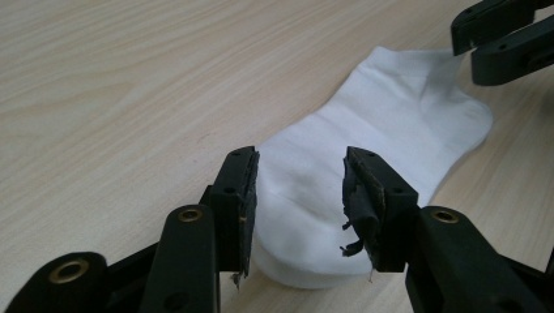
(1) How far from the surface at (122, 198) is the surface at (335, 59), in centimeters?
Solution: Estimated: 17.0 centimeters.
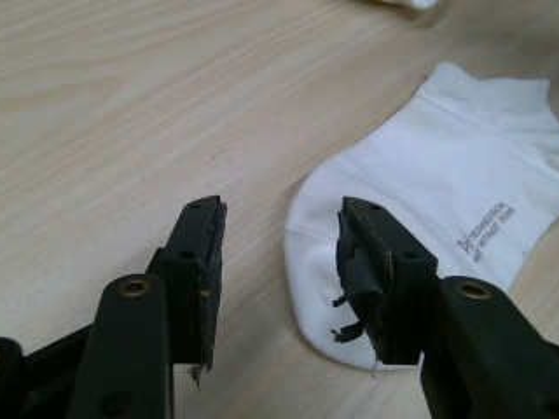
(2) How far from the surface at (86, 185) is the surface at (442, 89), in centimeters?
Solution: Estimated: 17.3 centimeters.
